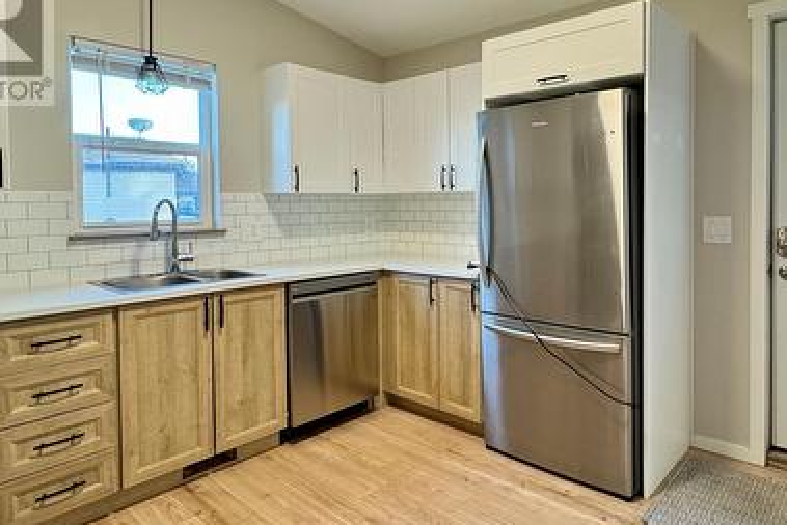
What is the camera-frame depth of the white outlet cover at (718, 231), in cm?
280.7
